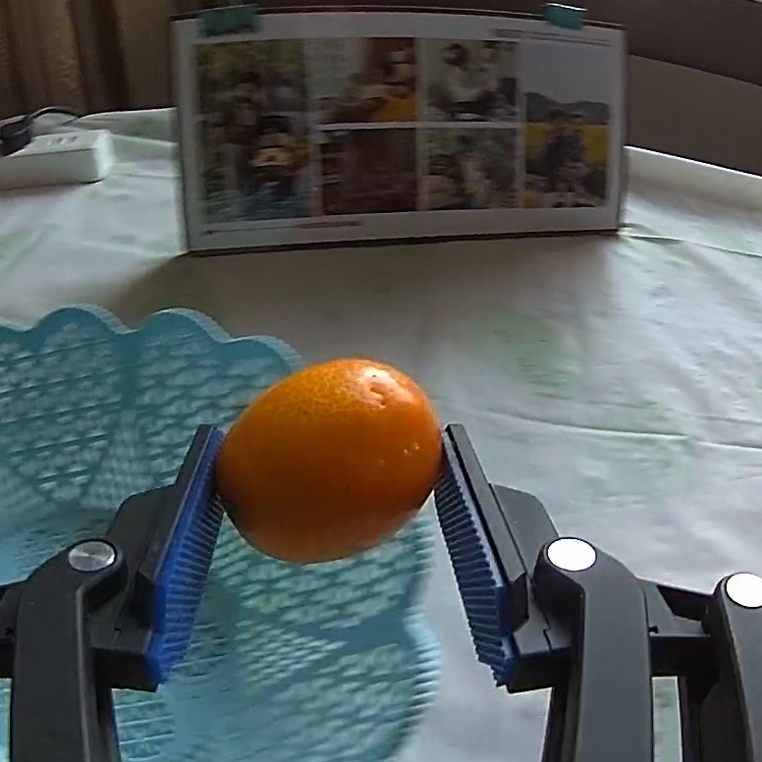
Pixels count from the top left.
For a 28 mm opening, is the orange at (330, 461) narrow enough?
No.

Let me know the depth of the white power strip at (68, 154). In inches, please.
17.4 in.

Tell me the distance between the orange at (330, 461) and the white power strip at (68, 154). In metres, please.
0.423 m.

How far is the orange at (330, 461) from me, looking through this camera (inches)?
3.9 in.

